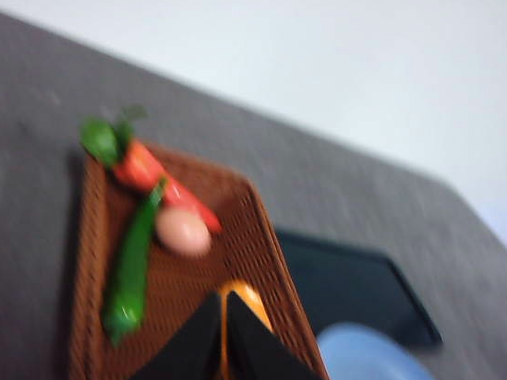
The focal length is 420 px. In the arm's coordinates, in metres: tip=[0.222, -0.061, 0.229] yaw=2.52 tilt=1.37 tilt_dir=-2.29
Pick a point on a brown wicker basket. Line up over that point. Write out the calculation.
Brown wicker basket: at (245, 253)
Where the gripper would land: below the image
Error right in the image ≈ 0.104 m
Error up in the image ≈ 0.249 m
Image right, in the arm's axes = (cos(yaw), sin(yaw)) = (cos(2.52), sin(2.52)) = (-0.813, 0.582)
Image up, in the arm's axes = (-sin(yaw), cos(yaw)) = (-0.582, -0.813)
Move = error right · image right + error up · image up = 0.104 · (-0.813, 0.582) + 0.249 · (-0.582, -0.813) = (-0.229, -0.142) m
Target = tip + move = (0.222, -0.061) + (-0.229, -0.142) = (-0.007, -0.203) m
Length of the move = √((-0.229)² + (-0.142)²) = 0.269 m
Lined up before the move (within 0.02 m)? 0.269 ≥ 0.02, so no
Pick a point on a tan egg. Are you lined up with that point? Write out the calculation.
Tan egg: at (181, 230)
Where the gripper would land: below the image
Error right in the image ≈ 0.029 m
Error up in the image ≈ 0.231 m
Image right, in the arm's axes = (cos(yaw), sin(yaw)) = (cos(2.52), sin(2.52)) = (-0.813, 0.582)
Image up, in the arm's axes = (-sin(yaw), cos(yaw)) = (-0.582, -0.813)
Move = error right · image right + error up · image up = 0.029 · (-0.813, 0.582) + 0.231 · (-0.582, -0.813) = (-0.158, -0.171) m
Target = tip + move = (0.222, -0.061) + (-0.158, -0.171) = (0.064, -0.232) m
Length of the move = √((-0.158)² + (-0.171)²) = 0.233 m
Lined up (within 0.02 m)? 0.233 ≥ 0.02, so no
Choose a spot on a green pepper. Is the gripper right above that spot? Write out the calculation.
Green pepper: at (123, 308)
Where the gripper would land: below the image
Error right in the image ≈ -0.004 m
Error up in the image ≈ 0.126 m
Image right, in the arm's axes = (cos(yaw), sin(yaw)) = (cos(2.52), sin(2.52)) = (-0.813, 0.582)
Image up, in the arm's axes = (-sin(yaw), cos(yaw)) = (-0.582, -0.813)
Move = error right · image right + error up · image up = -0.004 · (-0.813, 0.582) + 0.126 · (-0.582, -0.813) = (-0.070, -0.105) m
Target = tip + move = (0.222, -0.061) + (-0.070, -0.105) = (0.152, -0.166) m
Length of the move = √((-0.070)² + (-0.105)²) = 0.126 m
Lined up (within 0.02 m)? 0.126 ≥ 0.02, so no
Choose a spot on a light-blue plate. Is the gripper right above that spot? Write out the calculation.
Light-blue plate: at (374, 373)
Where the gripper would land: below the image
Error right in the image ≈ 0.284 m
Error up in the image ≈ 0.192 m
Image right, in the arm's axes = (cos(yaw), sin(yaw)) = (cos(2.52), sin(2.52)) = (-0.813, 0.582)
Image up, in the arm's axes = (-sin(yaw), cos(yaw)) = (-0.582, -0.813)
Move = error right · image right + error up · image up = 0.284 · (-0.813, 0.582) + 0.192 · (-0.582, -0.813) = (-0.343, 0.009) m
Target = tip + move = (0.222, -0.061) + (-0.343, 0.009) = (-0.121, -0.052) m
Length of the move = √((-0.343)² + 0.009²) = 0.343 m
Lined up (within 0.02 m)? 0.343 ≥ 0.02, so no
